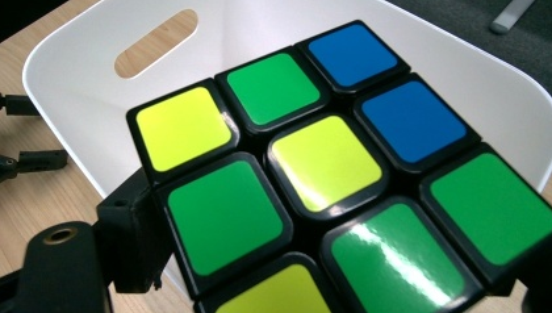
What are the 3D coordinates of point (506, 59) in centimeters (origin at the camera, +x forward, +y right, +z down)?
(112.9, 92.0, -38.5)

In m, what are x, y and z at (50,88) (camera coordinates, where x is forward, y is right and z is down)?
(0.181, -0.144, -0.043)

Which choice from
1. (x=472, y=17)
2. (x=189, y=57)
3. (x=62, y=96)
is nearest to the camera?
(x=62, y=96)

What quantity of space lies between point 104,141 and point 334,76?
20.0 cm

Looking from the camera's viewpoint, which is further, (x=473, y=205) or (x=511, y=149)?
(x=511, y=149)

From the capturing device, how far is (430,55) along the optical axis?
17.2cm

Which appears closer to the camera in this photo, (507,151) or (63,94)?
(507,151)

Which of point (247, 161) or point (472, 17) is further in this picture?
point (472, 17)

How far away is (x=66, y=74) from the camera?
0.194m

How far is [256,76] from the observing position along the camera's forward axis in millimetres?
80

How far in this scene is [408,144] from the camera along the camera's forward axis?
0.228 ft

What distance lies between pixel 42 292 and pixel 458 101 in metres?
0.210

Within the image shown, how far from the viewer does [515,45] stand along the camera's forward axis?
1.154 meters

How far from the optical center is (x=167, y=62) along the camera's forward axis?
25.3 centimetres

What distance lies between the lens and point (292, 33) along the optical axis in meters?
0.246

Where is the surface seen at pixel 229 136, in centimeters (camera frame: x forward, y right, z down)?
(7.2, -1.2, -0.5)

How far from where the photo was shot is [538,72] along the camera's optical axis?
3.587ft

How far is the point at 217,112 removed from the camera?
0.076 m

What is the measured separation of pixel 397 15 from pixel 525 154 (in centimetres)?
10.3

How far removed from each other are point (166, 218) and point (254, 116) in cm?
3.3

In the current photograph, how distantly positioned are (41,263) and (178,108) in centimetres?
4.5

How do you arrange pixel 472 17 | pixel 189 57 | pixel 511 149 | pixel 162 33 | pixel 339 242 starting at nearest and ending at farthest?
pixel 339 242 < pixel 511 149 < pixel 189 57 < pixel 162 33 < pixel 472 17

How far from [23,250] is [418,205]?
0.353 meters
